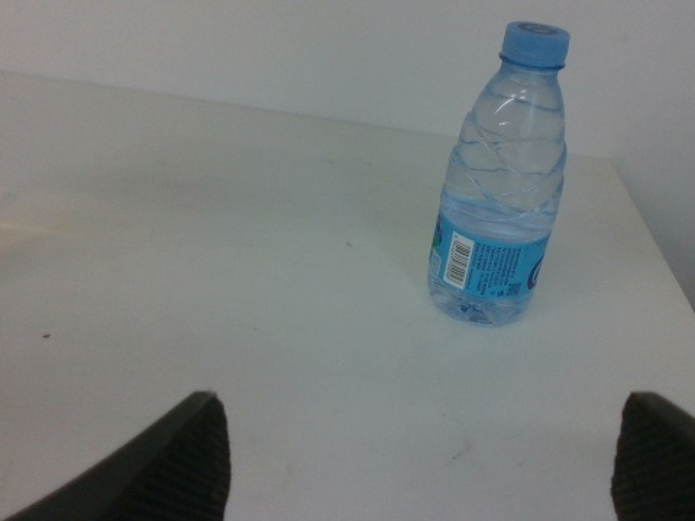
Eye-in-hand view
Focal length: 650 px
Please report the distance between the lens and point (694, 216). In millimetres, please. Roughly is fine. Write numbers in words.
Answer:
six hundred forty-six millimetres
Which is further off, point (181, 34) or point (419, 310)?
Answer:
point (181, 34)
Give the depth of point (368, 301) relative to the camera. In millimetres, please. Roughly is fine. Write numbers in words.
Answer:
three hundred ninety-nine millimetres
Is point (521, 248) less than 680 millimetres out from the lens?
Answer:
yep
